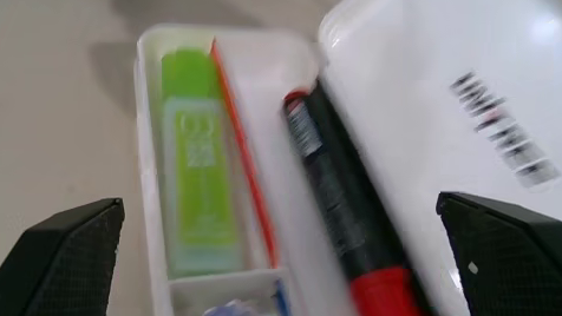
From the image, the width of the green highlighter is estimated at 25 mm.
From the viewpoint of this photo, the marker at pixel [376, 274] is 155 mm away.
In this image, the depth of the green highlighter is roughly 166 mm.
